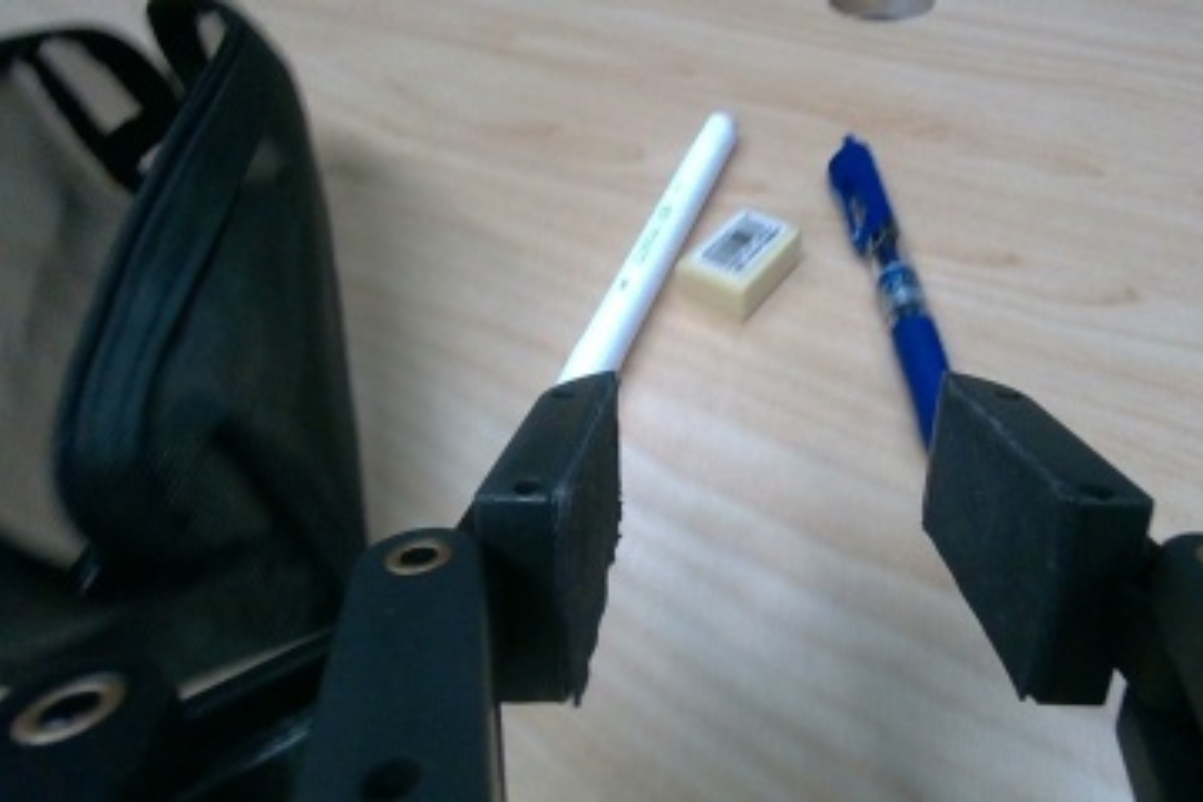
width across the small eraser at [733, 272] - 22 mm
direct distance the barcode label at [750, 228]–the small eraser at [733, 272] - 20 mm
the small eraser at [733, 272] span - 34 mm
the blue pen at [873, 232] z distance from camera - 213 mm
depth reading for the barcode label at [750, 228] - 210 mm
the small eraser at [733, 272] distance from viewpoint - 198 mm
